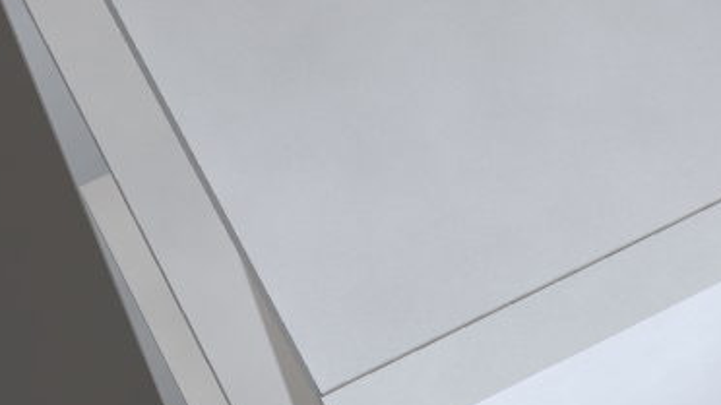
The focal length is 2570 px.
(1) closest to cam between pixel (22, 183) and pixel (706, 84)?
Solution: pixel (706, 84)
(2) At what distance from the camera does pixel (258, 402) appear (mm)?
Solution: 716 mm
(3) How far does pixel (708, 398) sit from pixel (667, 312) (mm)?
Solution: 44 mm
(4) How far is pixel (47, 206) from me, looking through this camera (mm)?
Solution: 1338 mm
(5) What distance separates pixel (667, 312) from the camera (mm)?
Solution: 450 mm
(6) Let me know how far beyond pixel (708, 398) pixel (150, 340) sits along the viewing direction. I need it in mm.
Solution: 672 mm
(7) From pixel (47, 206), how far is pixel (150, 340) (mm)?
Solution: 200 mm
